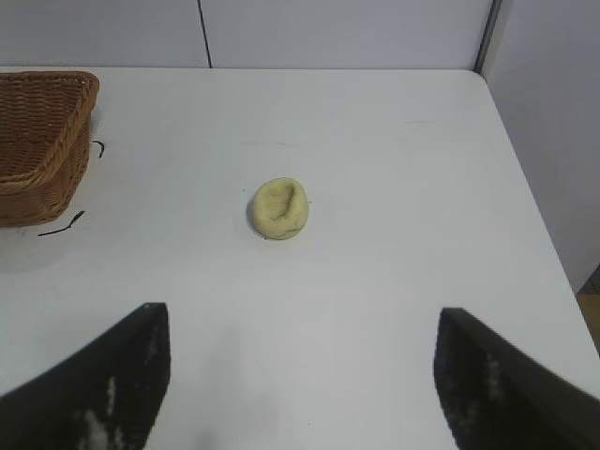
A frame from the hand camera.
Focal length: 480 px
Of pixel (277, 158) and pixel (368, 370), the camera is farther from pixel (277, 158).
Of pixel (260, 361) and pixel (263, 167), the camera is farther from pixel (263, 167).
Of pixel (313, 278) and pixel (79, 406), the camera is farther from pixel (313, 278).
Measured from the camera, pixel (533, 261) is four hundred thirty-nine millimetres away.
Pixel (313, 278) lies at a distance from pixel (277, 158) of about one hundred seventy-seven millimetres.
